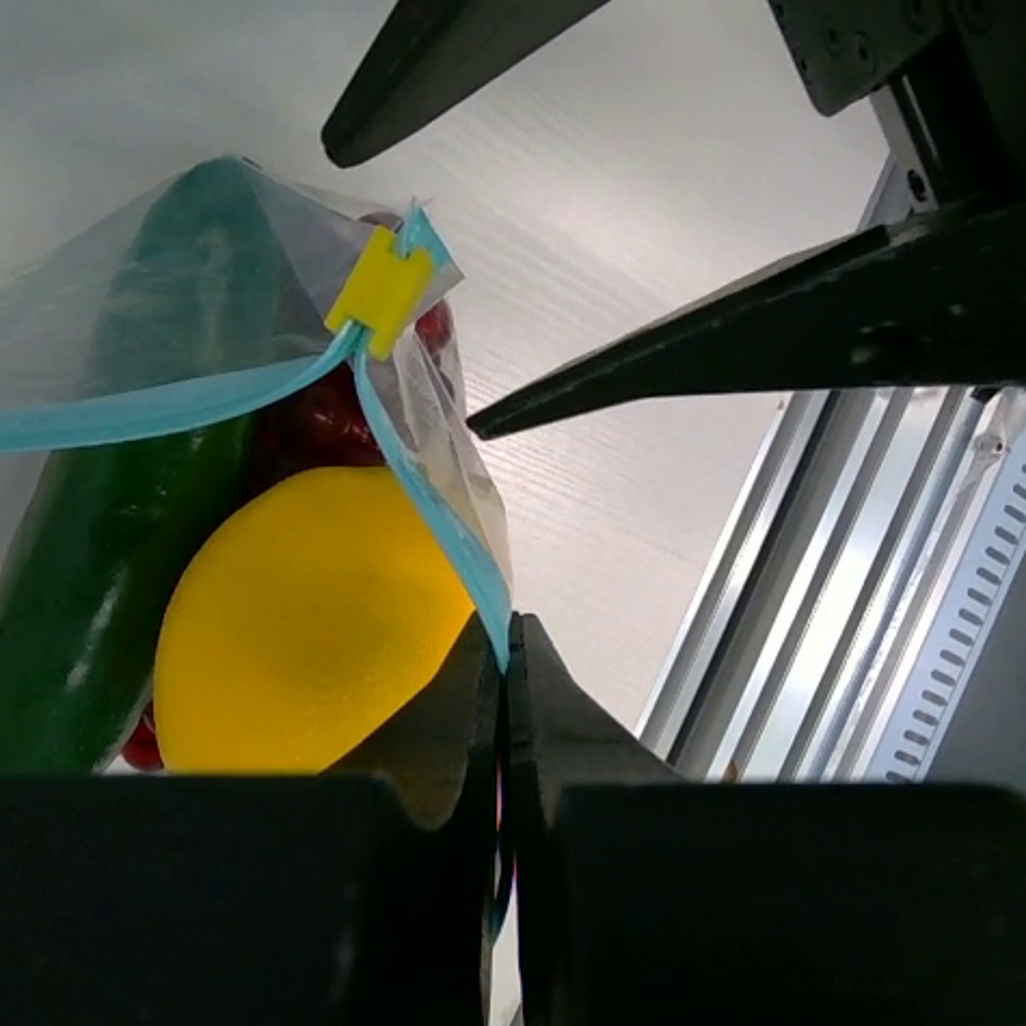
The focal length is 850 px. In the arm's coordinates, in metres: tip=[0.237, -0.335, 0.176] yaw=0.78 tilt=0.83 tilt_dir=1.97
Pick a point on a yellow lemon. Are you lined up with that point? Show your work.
Yellow lemon: pixel (318, 610)
Spot straight below the gripper: (346, 531)
Error right in the picture ≈ -0.029 m
Error up in the picture ≈ 0.001 m
Picture right, in the arm's axes = (cos(yaw), sin(yaw)) = (cos(0.78), sin(0.78)) = (0.711, 0.703)
Picture up, in the arm's axes = (-sin(yaw), cos(yaw)) = (-0.703, 0.711)
Move = error right × picture right + error up × picture up = -0.029 × (0.711, 0.703) + 0.001 × (-0.703, 0.711) = (-0.021, -0.020) m
Goal = tip + move = (0.237, -0.335) + (-0.021, -0.020) = (0.216, -0.355) m
Length of the move = √((-0.021)² + (-0.020)²) = 0.029 m
Lined up (within 0.02 m)? 0.029 ≥ 0.02, so no
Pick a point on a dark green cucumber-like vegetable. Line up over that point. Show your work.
Dark green cucumber-like vegetable: pixel (117, 519)
Spot straight below the gripper: (346, 531)
Error right in the picture ≈ -0.067 m
Error up in the picture ≈ 0.016 m
Picture right, in the arm's axes = (cos(yaw), sin(yaw)) = (cos(0.78), sin(0.78)) = (0.711, 0.703)
Picture up, in the arm's axes = (-sin(yaw), cos(yaw)) = (-0.703, 0.711)
Move = error right × picture right + error up × picture up = -0.067 × (0.711, 0.703) + 0.016 × (-0.703, 0.711) = (-0.059, -0.036) m
Goal = tip + move = (0.237, -0.335) + (-0.059, -0.036) = (0.178, -0.371) m
Length of the move = √((-0.059)² + (-0.036)²) = 0.069 m
Lined up before the move (within 0.02 m)? 0.069 ≥ 0.02, so no
